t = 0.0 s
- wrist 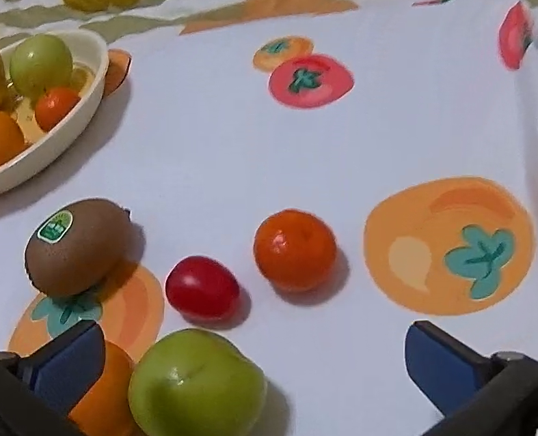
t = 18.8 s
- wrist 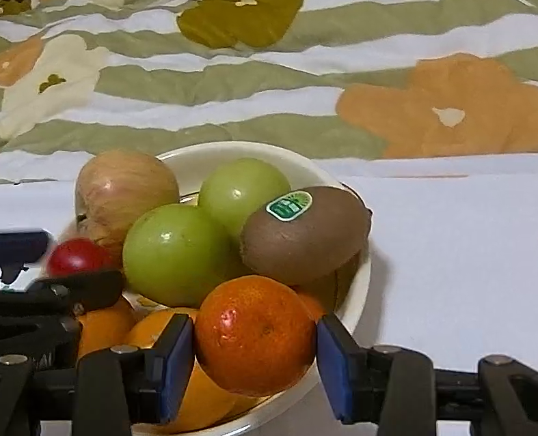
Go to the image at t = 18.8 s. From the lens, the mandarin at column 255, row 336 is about 0.134 m away.
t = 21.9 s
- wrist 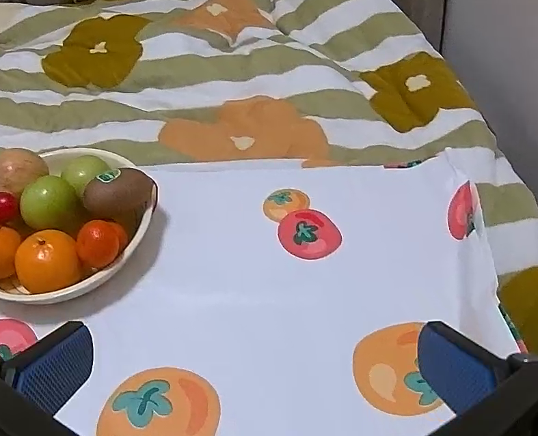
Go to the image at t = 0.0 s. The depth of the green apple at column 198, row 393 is 0.179 m.
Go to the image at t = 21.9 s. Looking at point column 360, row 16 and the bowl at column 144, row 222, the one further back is point column 360, row 16.
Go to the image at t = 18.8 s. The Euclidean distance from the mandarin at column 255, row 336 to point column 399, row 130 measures 0.522 m.
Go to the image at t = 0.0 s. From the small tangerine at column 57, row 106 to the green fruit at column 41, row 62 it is 0.059 m.
